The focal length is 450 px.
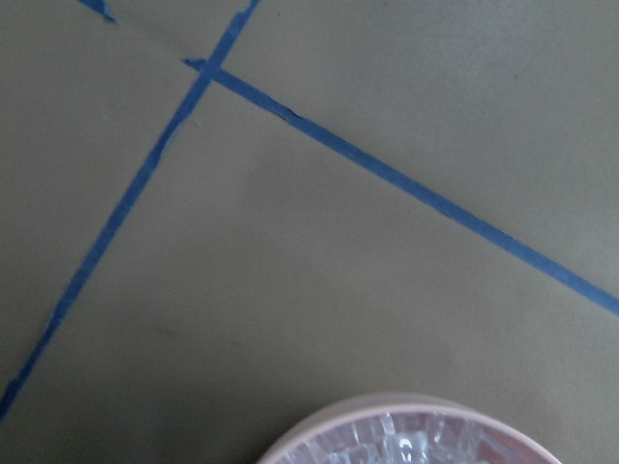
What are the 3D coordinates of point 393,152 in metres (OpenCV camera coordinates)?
(0.057, -0.054, 0.308)

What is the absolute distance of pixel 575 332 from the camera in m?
0.307

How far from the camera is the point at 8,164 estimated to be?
0.309 meters

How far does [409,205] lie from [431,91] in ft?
0.263

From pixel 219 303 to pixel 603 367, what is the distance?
268 mm

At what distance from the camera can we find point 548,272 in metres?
0.308

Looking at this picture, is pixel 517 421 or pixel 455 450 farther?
pixel 517 421

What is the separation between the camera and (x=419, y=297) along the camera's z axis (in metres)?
0.308

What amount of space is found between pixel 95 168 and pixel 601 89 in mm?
354

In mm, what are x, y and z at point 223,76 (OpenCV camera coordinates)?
(-60, -106, 309)

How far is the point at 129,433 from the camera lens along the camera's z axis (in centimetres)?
30.8

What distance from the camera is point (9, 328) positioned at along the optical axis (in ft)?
1.009

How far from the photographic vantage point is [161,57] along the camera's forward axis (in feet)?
1.014

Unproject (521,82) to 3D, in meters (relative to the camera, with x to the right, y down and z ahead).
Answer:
(0.146, -0.102, 0.309)

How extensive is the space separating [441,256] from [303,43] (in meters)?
0.175

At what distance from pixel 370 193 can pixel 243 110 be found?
10.5 cm

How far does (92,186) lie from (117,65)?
8.5 cm

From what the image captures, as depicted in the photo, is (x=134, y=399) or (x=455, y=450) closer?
(x=455, y=450)

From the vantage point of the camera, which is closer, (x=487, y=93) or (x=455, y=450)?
(x=455, y=450)

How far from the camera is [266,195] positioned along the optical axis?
0.309m

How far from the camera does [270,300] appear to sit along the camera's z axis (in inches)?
12.14
